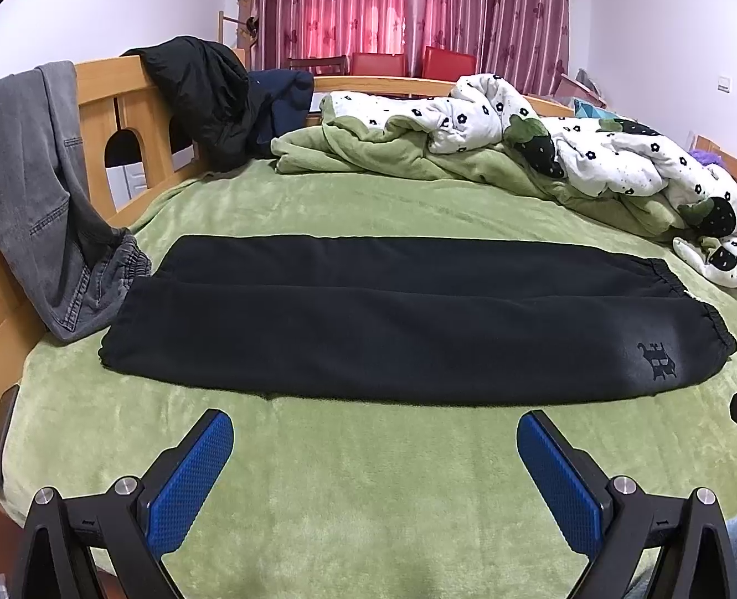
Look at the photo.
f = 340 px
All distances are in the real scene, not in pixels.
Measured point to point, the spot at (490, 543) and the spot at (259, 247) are 49cm apart.
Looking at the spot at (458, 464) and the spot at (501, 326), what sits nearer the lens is the spot at (458, 464).
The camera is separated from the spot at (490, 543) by 19cm.
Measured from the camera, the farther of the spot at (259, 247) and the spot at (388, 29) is the spot at (388, 29).
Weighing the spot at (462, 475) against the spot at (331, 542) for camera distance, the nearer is the spot at (331, 542).
